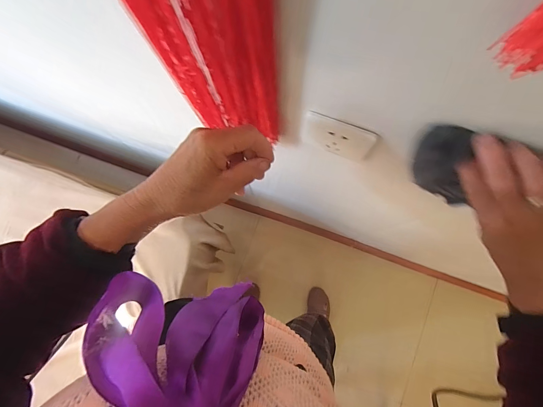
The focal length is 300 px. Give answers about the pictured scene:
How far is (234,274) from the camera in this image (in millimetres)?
1205

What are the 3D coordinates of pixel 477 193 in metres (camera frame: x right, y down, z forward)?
(0.199, -0.009, 0.273)

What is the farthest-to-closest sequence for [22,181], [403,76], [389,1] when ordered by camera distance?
[22,181], [403,76], [389,1]

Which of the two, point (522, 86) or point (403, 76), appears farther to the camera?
point (403, 76)

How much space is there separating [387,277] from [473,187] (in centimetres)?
114.2

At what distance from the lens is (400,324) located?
1.224m

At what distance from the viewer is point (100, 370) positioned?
0.609 ft

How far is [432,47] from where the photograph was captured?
0.911ft

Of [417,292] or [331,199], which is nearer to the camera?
[331,199]

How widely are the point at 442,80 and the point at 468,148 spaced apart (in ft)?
0.245

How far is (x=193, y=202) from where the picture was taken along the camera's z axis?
27.1 cm

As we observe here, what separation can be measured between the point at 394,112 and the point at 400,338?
119.8 centimetres

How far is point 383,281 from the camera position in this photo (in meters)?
1.309

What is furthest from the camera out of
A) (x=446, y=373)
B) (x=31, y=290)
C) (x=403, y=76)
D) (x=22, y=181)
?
(x=446, y=373)

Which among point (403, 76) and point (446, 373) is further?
point (446, 373)

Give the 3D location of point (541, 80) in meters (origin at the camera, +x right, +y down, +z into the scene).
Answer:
(0.225, -0.103, 0.238)

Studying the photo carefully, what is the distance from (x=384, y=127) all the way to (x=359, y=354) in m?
1.246

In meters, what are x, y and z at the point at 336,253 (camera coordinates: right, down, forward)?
(0.346, 0.269, 1.526)

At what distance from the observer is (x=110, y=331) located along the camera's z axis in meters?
0.201

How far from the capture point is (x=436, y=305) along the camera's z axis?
1145 mm

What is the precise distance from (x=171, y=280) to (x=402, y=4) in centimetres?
72.2

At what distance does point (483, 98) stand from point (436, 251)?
106.6cm

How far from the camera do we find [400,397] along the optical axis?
1.122 m
